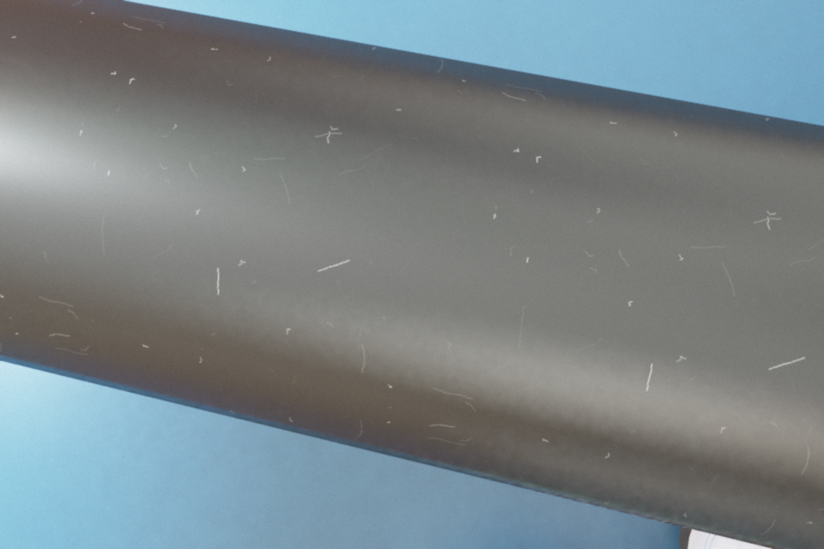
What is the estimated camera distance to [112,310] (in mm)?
135

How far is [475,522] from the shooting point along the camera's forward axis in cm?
43.5

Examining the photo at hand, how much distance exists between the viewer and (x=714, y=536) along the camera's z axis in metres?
0.39

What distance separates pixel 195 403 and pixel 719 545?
0.29 metres

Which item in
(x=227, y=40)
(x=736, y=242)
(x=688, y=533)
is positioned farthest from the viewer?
(x=688, y=533)

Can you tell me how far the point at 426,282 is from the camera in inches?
4.87

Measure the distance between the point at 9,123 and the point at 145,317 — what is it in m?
0.03

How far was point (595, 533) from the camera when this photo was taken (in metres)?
0.43

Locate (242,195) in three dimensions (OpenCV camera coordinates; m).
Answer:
(-0.023, -0.011, 0.128)

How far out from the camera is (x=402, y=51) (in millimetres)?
144

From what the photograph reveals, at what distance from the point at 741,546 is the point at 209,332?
29.3cm

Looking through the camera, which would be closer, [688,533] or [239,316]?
[239,316]

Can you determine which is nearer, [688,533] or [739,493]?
[739,493]

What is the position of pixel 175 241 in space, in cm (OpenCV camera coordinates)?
(-3.2, -0.4, 12.9)

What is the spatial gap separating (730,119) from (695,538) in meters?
0.32

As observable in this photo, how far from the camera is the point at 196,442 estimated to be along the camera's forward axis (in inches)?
17.26

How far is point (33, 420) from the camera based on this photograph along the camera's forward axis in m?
0.44

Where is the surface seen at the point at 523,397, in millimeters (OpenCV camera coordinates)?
(15, 16, 126)

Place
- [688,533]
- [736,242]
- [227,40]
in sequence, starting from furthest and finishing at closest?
[688,533] > [227,40] > [736,242]

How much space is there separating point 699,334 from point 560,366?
0.02m

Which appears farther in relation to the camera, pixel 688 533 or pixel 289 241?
pixel 688 533

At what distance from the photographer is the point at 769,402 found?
119 millimetres
